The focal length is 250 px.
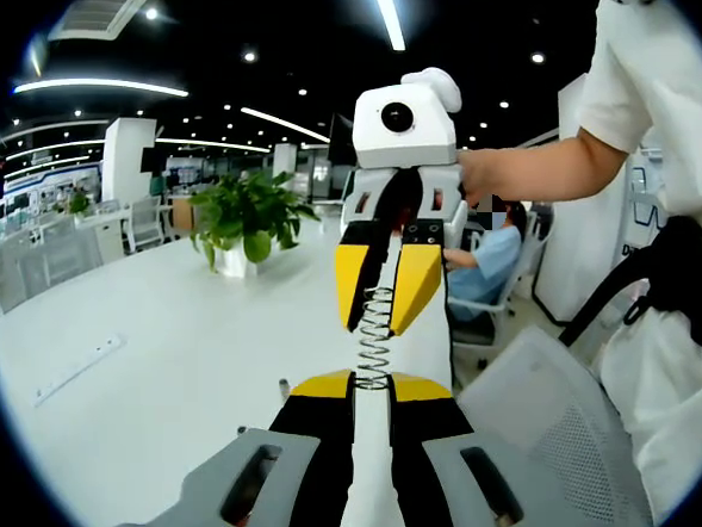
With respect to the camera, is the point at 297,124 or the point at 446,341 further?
the point at 297,124

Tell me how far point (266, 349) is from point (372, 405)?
0.672 feet

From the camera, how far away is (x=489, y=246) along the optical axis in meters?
0.994

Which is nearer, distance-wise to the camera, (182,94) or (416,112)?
(416,112)

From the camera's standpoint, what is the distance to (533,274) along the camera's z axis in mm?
2817

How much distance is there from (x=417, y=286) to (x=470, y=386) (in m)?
0.275

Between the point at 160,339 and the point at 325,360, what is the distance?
1.074 ft

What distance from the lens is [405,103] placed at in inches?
5.52

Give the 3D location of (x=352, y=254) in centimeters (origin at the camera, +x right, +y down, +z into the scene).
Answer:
(0.1, -0.5, 14.1)

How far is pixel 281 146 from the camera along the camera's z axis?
561.1cm

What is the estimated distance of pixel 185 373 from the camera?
307 millimetres

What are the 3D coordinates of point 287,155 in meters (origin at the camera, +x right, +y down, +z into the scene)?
(-1.577, -2.648, 5.699)

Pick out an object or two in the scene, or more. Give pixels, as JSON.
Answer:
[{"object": "spring", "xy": [373, 332]}]

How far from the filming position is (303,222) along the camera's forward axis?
161.2cm

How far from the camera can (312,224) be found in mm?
1537

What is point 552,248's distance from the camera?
2376 mm

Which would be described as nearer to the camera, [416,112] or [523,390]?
[416,112]

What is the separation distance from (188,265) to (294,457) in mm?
875
